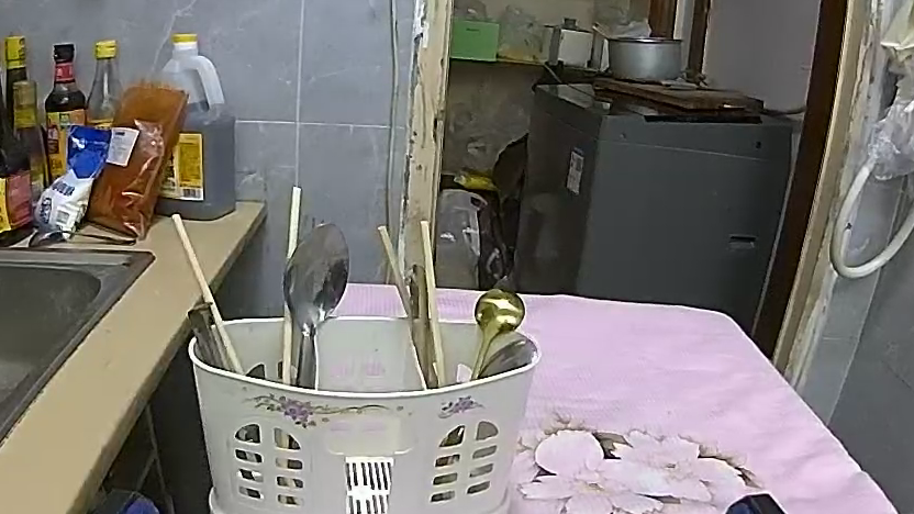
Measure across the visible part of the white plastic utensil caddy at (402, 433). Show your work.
True size ≈ 17.1 cm
Edges: (206, 439), (519, 430)
Size in the image = √((519 − 206)² + (439 − 430)²) = 313 px
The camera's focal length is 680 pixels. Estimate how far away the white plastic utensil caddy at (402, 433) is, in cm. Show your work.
Distance from the camera = focal length × true size ÷ size in the image = 680 × 17.1 ÷ 313 = 37.2 cm
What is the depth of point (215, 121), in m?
0.832
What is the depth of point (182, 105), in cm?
80.2
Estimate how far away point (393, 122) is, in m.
0.935
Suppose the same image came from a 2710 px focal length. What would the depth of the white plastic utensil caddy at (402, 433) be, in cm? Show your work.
Distance from the camera = focal length × true size ÷ size in the image = 2710 × 17.1 ÷ 313 = 148.1 cm
